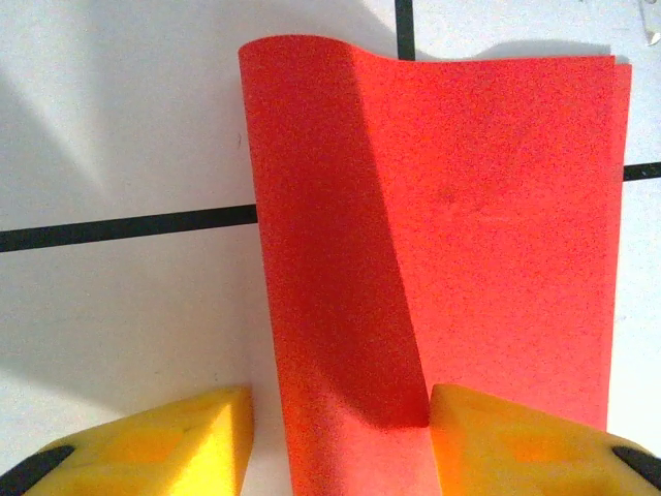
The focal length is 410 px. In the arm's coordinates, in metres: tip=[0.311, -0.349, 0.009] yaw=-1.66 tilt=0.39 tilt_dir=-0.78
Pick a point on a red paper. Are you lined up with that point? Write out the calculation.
Red paper: pixel (439, 196)
Spot straight below the gripper: (334, 399)
Gap right in the picture: about 0.025 m
Gap up in the picture: about 0.046 m
Picture right, in the arm's axes = (cos(yaw), sin(yaw)) = (cos(-1.66), sin(-1.66)) = (-0.089, -0.996)
Picture up, in the arm's axes = (-sin(yaw), cos(yaw)) = (0.996, -0.089)
Move = gap right * picture right + gap up * picture up = 0.025 * (-0.089, -0.996) + 0.046 * (0.996, -0.089) = (0.044, -0.029) m
Goal = tip + move = (0.311, -0.349) + (0.044, -0.029) = (0.355, -0.378) m
Distance to move = sqrt(0.044^2 + (-0.029)^2) = 0.053 m
Lined up (within 0.02 m)? 0.053 >= 0.02, so no
